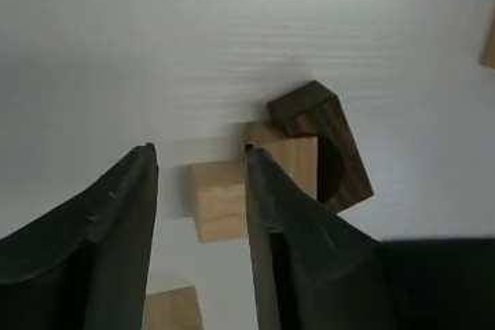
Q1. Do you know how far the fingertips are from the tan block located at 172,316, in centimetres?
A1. 16.3 centimeters

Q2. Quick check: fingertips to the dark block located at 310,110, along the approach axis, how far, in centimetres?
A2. 7.6 centimeters

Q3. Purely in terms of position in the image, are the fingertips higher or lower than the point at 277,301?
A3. Higher

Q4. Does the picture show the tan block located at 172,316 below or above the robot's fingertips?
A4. Below

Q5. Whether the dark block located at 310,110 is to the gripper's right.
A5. Yes

